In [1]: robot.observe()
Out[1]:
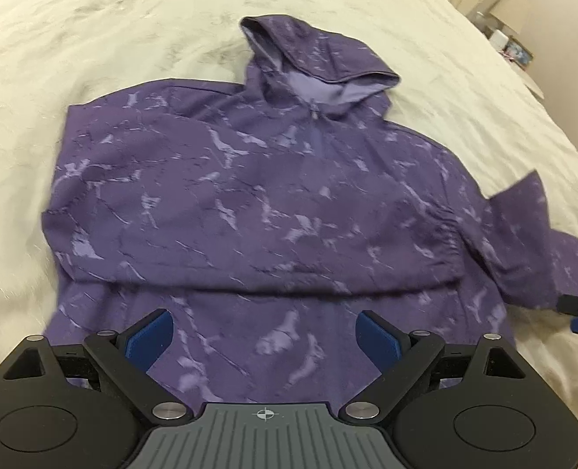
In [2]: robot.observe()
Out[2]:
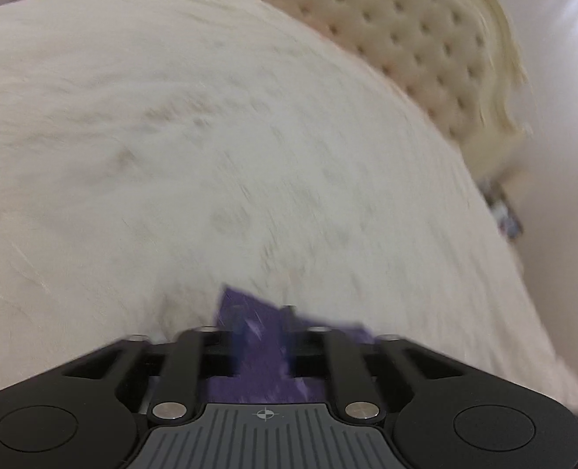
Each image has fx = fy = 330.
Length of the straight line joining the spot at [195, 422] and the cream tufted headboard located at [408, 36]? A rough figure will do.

158 cm

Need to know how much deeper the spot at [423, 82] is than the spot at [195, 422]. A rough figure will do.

128 cm

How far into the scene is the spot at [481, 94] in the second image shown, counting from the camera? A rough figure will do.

131 cm

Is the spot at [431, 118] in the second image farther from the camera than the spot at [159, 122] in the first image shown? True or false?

true

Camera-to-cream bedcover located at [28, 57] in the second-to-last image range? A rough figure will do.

26 cm

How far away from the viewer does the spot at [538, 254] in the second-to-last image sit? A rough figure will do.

29 cm

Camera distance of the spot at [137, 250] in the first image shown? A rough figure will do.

20 cm

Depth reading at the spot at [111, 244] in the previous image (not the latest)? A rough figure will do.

19 cm

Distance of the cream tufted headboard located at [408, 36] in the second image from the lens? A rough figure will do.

120 cm

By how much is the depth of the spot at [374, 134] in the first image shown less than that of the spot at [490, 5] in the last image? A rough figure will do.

69 cm

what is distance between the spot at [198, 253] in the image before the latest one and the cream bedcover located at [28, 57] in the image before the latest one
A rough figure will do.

35 cm

